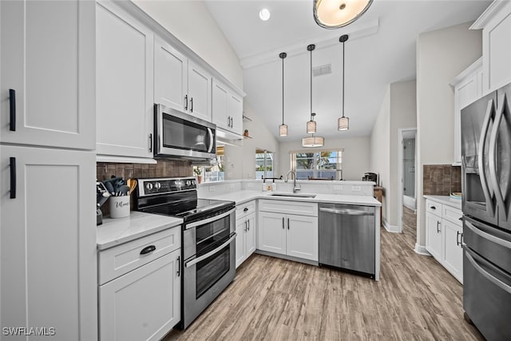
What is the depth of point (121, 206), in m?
1.503
